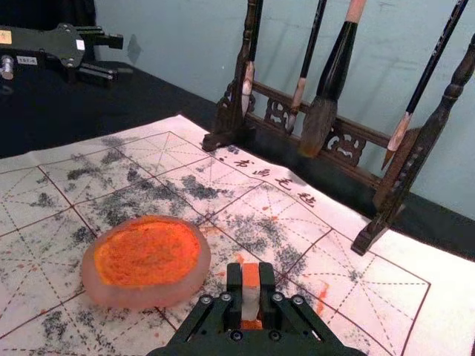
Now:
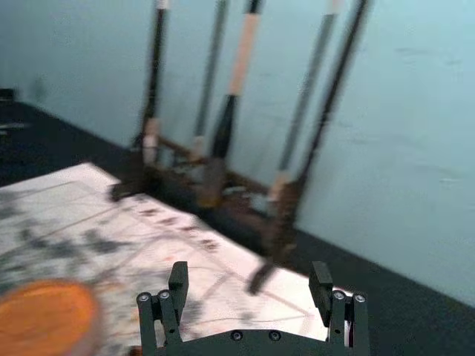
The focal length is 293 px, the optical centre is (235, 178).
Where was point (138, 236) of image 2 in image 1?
[234, 185]
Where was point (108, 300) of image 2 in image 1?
[212, 241]
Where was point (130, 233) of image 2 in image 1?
[227, 182]
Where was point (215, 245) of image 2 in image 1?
[315, 200]
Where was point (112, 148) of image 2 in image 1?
[202, 102]
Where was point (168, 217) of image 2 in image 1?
[263, 169]
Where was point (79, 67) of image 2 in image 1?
[170, 21]
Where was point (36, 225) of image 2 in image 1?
[141, 168]
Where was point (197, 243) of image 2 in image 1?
[295, 196]
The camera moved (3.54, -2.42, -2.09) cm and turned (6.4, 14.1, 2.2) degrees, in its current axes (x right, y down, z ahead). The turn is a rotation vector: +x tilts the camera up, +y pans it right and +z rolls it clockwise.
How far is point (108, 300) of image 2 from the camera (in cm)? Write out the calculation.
Match in image 1: (212, 241)
Lens distortion: small
Corrected for the turn = (212, 241) rotated by (-6.4, -14.1, -2.2) degrees = (138, 283)
Shift in x = 138 - 108 = 30 px
Pixels from centre = 138 - 235 = -97 px
Depth = (focal length · move right - pixels from centre · move ahead) / shift = (293 · 3.54 - (-97) · (-2.09)) / 30 = (1037.22 - 202.73) / 30 = 834.49 / 30 = 27.8 cm
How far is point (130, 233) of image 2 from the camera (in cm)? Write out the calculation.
Match in image 1: (227, 182)
Lens distortion: small
Corrected for the turn = (227, 182) rotated by (-6.4, -14.1, -2.2) degrees = (153, 218)
Shift in x = 153 - 130 = 23 px
Pixels from centre = 153 - 235 = -82 px
Depth = (focal length · move right - pixels from centre · move ahead) / shift = (293 · 3.54 - (-82) · (-2.09)) / 23 = (1037.22 - 171.38) / 23 = 865.84 / 23 = 37.6 cm
